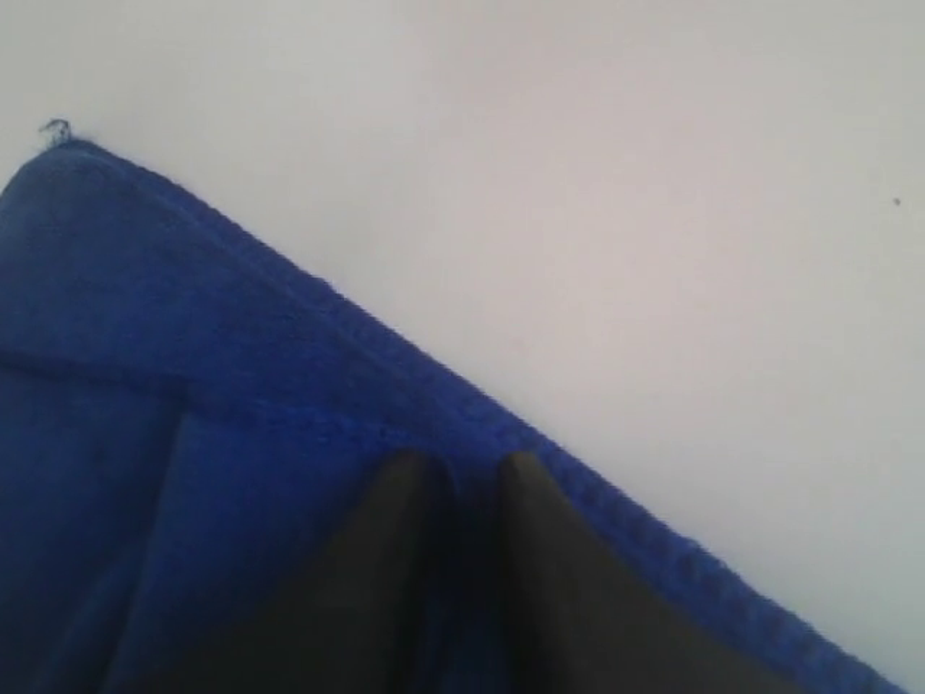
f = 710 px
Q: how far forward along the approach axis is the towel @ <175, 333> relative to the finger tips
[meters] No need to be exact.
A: About 0.05 meters
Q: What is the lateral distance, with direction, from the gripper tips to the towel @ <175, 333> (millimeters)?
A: Left by 65 millimeters
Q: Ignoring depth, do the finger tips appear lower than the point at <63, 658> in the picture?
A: No
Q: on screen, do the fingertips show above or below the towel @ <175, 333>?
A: Below
